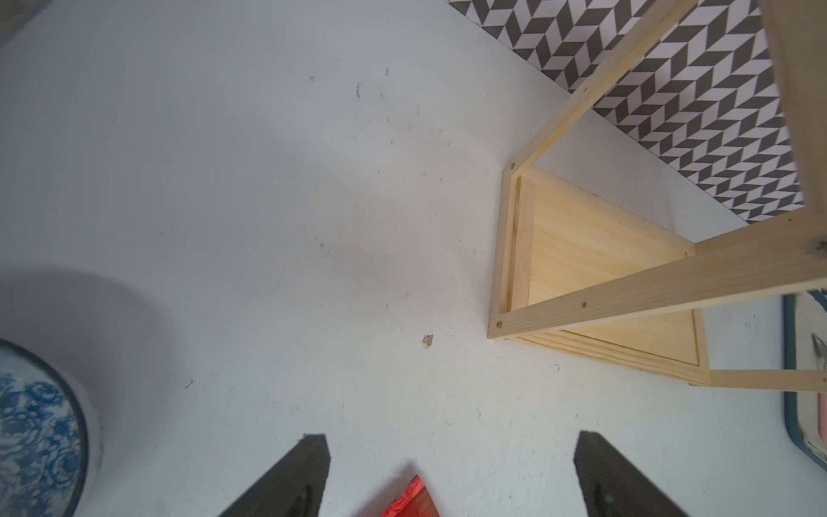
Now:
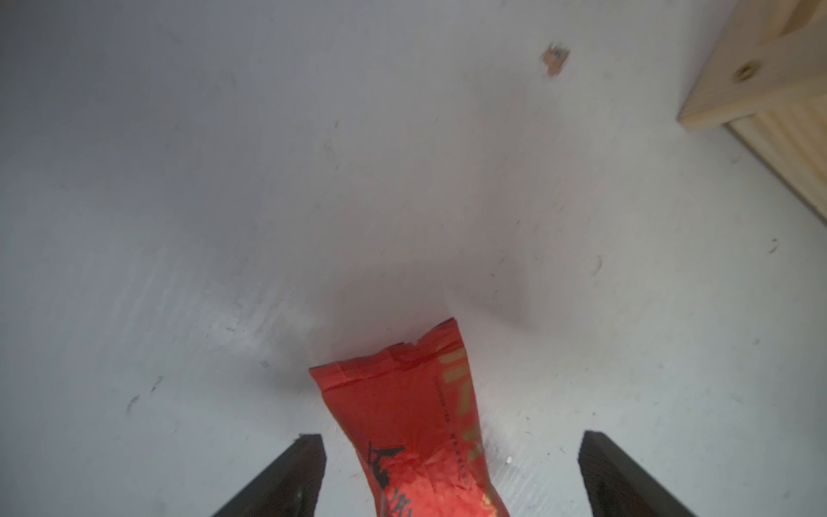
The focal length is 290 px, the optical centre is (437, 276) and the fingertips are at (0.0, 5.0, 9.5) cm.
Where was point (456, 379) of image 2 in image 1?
[426, 508]
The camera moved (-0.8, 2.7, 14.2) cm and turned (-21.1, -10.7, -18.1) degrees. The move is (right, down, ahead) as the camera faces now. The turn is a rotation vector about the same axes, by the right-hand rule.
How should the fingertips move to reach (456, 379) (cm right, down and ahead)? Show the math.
Match in image 1: (426, 508)
Lens distortion: small, but non-square pixels can throw off triangulation
Estimated depth ≈ 11.3 cm
Right of the camera ≈ 0.7 cm
Down from the camera ≈ 3.7 cm
From the fingertips = (right, down, depth) - fingertips = (0.7, 3.7, 11.3) - (0.0, 5.0, 9.5) = (0.7, -1.3, 1.8) cm
Between the fingers? no
